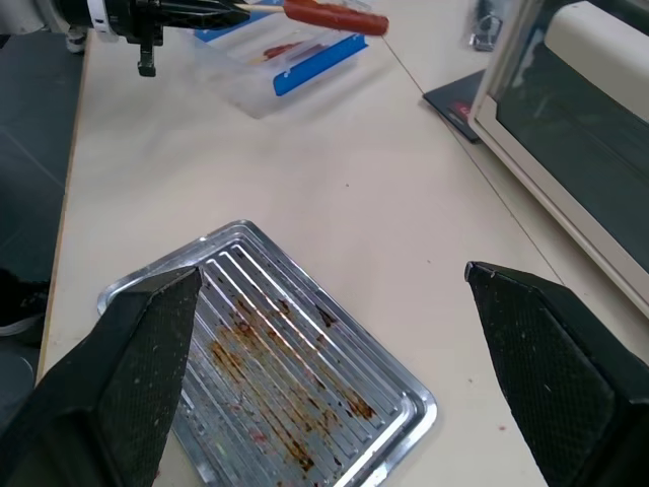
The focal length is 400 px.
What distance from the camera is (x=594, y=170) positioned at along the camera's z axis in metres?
0.313

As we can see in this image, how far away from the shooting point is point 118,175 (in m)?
0.380

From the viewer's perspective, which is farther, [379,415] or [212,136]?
[212,136]

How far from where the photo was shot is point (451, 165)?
0.408 meters

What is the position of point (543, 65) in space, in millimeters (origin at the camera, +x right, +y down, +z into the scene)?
(186, -148, 333)

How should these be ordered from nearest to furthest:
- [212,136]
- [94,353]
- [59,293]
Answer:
[94,353] → [59,293] → [212,136]

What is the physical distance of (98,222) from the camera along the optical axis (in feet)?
1.127

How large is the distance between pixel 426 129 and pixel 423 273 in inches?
7.59

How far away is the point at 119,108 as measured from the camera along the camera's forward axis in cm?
44.3

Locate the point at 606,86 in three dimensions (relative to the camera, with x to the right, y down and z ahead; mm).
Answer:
(186, -101, 258)

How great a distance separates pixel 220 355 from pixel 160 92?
0.333m

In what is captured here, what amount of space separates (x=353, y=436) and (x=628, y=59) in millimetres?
278

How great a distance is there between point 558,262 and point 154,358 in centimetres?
35.0

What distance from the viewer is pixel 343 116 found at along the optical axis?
0.453 metres

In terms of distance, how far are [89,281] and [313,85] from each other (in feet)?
1.075

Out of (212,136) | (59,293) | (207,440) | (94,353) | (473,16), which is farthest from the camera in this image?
(473,16)

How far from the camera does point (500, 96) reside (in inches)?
14.96

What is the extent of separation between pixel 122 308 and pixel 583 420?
0.078 m

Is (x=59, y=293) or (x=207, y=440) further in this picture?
(x=59, y=293)

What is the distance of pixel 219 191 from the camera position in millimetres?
372

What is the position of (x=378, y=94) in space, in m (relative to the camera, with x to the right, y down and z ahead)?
(0.072, -0.178, 0.484)

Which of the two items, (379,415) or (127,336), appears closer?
(127,336)

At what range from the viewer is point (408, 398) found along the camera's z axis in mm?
263
